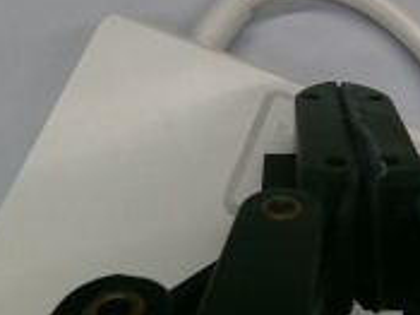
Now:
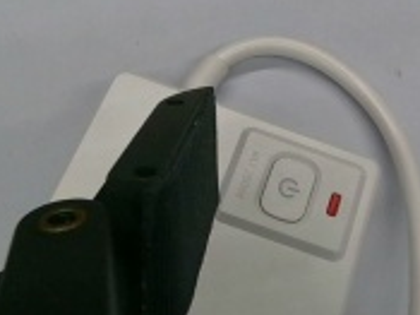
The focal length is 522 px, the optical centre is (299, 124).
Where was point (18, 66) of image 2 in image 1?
out of view
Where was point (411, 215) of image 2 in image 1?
out of view
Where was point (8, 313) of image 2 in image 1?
on the gripper
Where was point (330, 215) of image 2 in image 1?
hidden
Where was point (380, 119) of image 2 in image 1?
out of view
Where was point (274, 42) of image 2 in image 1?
out of view
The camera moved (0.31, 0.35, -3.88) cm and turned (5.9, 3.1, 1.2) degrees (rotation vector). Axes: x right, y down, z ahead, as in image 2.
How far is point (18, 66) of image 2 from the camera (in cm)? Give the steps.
In image 1: out of view, so can't triangulate
Estimated depth ~ 17.8 cm
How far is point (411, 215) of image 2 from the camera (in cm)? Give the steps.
In image 1: out of view, so can't triangulate
Estimated depth ~ 16.5 cm
